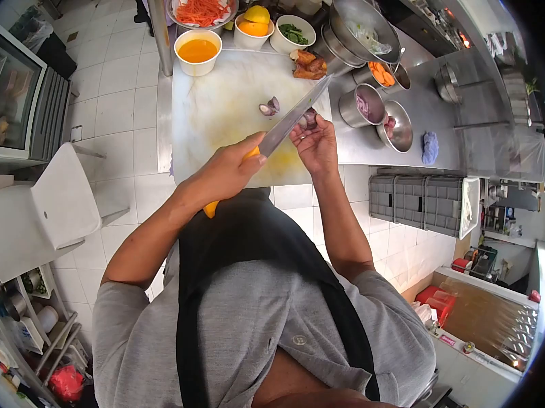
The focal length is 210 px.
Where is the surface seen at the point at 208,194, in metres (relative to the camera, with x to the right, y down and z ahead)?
(-0.087, -0.013, 0.277)

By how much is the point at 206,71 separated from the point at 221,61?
47 millimetres

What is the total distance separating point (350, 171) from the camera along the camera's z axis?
161.3 centimetres

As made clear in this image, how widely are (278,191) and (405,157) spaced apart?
89.5 centimetres

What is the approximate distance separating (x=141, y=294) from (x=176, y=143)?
0.301m

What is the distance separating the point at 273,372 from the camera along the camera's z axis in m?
0.132

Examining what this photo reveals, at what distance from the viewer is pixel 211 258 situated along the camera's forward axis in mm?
229

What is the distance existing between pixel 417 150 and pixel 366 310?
0.759 meters

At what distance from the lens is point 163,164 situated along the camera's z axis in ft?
1.335

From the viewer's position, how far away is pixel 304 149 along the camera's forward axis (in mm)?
425

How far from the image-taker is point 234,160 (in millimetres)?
288

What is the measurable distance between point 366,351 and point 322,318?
62mm

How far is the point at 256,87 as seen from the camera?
1.413ft

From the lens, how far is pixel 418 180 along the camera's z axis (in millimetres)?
1175

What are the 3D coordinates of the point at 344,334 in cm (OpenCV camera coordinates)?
(7.5, 12.8, 17.1)

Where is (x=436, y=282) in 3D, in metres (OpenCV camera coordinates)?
(2.314, 1.056, 2.085)

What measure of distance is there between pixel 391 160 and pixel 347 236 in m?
0.411

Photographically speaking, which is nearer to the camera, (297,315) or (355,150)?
(297,315)

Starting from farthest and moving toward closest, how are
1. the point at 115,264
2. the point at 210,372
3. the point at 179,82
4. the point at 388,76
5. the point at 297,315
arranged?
the point at 388,76 > the point at 179,82 > the point at 115,264 > the point at 297,315 > the point at 210,372

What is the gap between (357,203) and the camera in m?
1.677

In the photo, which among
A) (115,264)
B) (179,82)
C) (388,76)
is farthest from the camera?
(388,76)

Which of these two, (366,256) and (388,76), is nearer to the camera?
(366,256)

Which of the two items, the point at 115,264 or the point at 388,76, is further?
the point at 388,76
